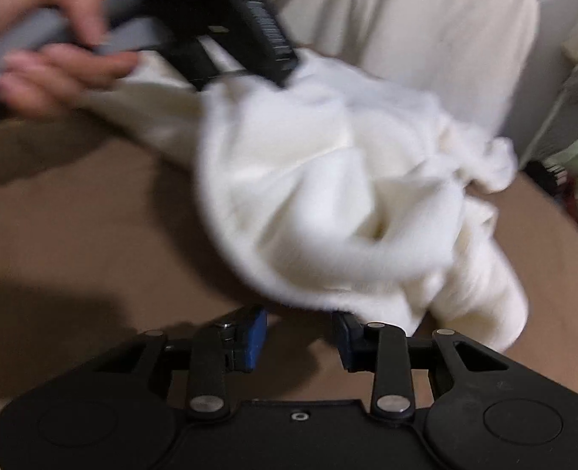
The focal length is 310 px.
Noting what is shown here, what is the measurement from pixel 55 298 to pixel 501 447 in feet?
0.701

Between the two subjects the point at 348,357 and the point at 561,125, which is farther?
the point at 561,125

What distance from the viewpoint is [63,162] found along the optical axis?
22.2 centimetres

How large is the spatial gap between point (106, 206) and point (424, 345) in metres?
0.218

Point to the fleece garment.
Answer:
(337, 185)

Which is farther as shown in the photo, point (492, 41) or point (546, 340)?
point (492, 41)

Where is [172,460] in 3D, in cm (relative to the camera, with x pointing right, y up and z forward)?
(-2.0, -3.8, 4.1)

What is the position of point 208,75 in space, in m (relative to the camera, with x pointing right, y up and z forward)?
(-0.056, 0.109, 0.193)

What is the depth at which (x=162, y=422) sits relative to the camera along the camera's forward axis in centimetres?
4.9

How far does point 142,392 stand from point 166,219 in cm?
17.0

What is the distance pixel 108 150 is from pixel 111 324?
16.8cm

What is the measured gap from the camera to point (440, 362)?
75 millimetres

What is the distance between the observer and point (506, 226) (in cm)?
33.8

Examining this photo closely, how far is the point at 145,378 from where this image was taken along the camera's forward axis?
6.4 centimetres

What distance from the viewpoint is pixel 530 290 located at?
0.261 metres

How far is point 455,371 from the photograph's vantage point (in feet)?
0.211

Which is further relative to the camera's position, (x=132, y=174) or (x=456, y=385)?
(x=132, y=174)

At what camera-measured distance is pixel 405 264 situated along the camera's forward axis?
0.442ft
